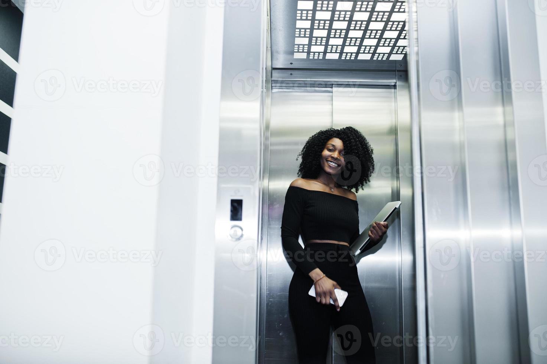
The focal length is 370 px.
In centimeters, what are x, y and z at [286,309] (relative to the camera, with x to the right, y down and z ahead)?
(10, 95, 278)

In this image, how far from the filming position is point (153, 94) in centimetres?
121

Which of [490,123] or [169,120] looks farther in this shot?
[490,123]

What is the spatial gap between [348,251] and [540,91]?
3.92ft

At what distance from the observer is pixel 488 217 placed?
1.57 metres

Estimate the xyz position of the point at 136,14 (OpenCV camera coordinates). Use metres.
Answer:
(-0.46, -0.57, 1.26)

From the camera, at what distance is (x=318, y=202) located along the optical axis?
2.20m

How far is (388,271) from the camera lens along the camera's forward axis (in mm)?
2812

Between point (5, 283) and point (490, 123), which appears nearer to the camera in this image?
point (5, 283)

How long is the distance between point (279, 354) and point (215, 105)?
6.49ft

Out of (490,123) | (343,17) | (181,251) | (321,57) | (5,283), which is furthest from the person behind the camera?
(321,57)

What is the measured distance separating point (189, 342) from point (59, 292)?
0.50 m

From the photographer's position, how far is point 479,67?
1.67m

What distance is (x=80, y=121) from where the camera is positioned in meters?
1.20

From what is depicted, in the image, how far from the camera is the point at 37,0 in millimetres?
1252

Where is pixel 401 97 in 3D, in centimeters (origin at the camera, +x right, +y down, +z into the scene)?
(101, -67, 296)

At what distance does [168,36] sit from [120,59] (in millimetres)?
176

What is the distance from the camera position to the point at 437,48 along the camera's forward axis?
1.70 meters

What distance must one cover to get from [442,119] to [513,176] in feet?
1.20

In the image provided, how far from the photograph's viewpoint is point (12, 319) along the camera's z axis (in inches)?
43.3

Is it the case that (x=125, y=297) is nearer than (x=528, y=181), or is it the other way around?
(x=125, y=297)

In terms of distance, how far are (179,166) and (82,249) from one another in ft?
1.32

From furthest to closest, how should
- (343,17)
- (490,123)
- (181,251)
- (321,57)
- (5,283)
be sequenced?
1. (321,57)
2. (343,17)
3. (490,123)
4. (181,251)
5. (5,283)
